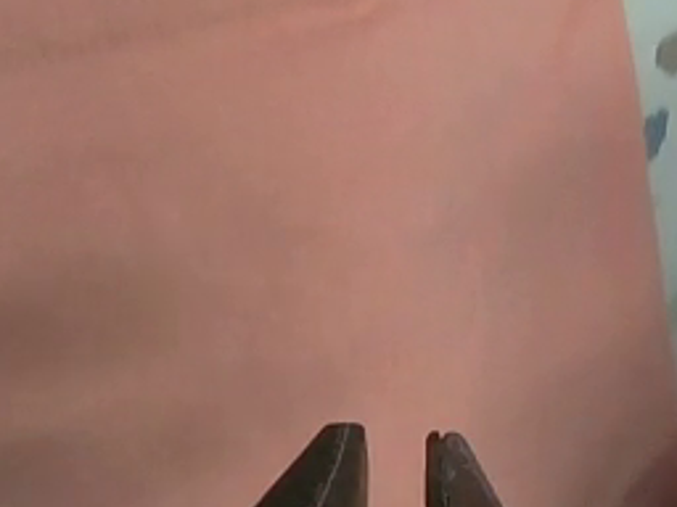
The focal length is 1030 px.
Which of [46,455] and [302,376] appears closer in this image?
[46,455]

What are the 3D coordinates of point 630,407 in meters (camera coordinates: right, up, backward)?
(0.078, -0.042, -0.269)

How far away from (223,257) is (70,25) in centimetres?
5.2

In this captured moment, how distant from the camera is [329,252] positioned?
0.714 feet

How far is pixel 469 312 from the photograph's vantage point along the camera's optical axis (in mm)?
238

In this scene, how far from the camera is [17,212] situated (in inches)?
7.21

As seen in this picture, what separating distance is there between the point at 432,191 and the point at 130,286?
71 mm

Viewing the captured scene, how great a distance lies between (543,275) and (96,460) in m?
0.113

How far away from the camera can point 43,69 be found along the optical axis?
0.182m

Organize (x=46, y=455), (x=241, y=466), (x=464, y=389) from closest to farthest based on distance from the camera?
1. (x=46, y=455)
2. (x=241, y=466)
3. (x=464, y=389)

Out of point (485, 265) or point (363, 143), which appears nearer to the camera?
point (363, 143)

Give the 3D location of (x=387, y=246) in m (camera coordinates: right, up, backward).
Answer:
(0.011, 0.001, -0.225)

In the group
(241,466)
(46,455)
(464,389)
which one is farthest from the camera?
(464,389)

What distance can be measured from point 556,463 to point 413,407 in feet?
0.159

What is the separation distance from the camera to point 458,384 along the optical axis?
9.31 inches

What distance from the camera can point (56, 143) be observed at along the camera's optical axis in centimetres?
18.5

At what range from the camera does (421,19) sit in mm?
222

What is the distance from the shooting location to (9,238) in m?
0.183

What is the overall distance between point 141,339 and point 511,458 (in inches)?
3.84

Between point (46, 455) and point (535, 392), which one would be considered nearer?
point (46, 455)

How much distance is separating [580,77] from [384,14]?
0.063 meters

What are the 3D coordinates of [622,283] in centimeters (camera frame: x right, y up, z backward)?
(7.5, -0.8, -26.5)

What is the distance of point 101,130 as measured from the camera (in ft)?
0.619
